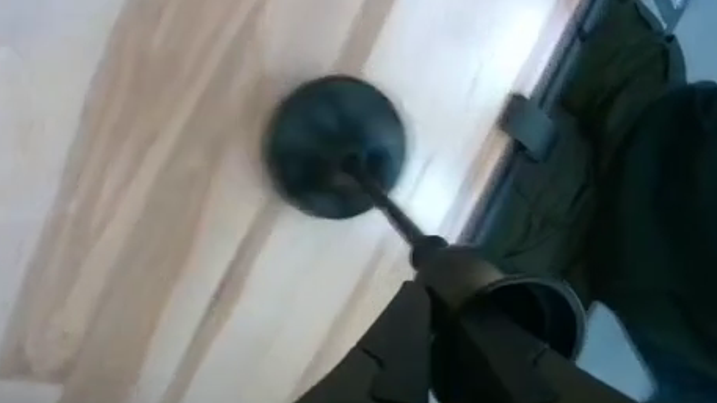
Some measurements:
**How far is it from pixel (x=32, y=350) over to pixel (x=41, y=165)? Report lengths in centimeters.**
About 8.4 centimetres

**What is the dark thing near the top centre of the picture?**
A round, dark disc-shaped base

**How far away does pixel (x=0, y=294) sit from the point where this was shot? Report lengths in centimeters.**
About 21.6 centimetres

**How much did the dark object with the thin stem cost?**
Can't tell from the photo

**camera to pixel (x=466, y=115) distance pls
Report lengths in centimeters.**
About 32.6 centimetres

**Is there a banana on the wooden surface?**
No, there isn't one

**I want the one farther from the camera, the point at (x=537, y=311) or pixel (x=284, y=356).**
Pixel (x=284, y=356)

